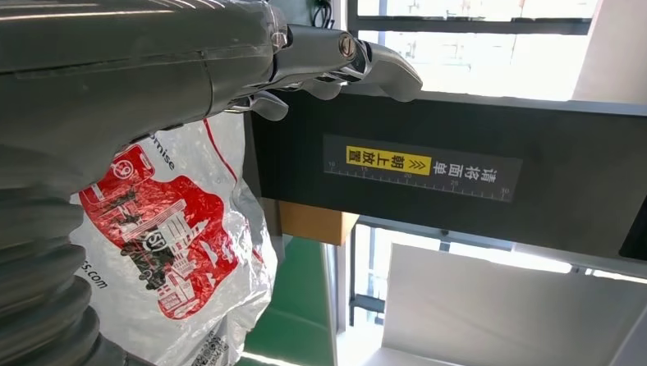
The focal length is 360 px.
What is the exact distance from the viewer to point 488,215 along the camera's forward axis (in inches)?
14.68

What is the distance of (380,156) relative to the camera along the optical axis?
0.389 m

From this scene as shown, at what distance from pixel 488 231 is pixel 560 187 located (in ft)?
0.272

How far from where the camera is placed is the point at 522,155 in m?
0.335

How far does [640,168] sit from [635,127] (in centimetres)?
4.0

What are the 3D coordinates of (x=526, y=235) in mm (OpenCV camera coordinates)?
(215, 55, 367)

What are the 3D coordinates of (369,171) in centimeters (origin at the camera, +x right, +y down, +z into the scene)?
(5.2, -1.3, 40.3)

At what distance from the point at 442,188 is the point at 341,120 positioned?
0.435 ft

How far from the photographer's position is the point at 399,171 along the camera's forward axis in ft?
1.274

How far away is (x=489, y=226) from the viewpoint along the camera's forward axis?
0.378 m

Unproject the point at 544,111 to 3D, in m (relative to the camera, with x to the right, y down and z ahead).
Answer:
(0.198, -0.064, 0.312)

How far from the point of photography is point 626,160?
306mm

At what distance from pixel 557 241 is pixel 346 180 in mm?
232

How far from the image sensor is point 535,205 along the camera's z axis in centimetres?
35.1

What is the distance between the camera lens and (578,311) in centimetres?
285.0

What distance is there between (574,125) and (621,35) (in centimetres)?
253.2

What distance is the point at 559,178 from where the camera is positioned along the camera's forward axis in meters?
0.332

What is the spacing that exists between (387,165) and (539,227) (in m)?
0.168
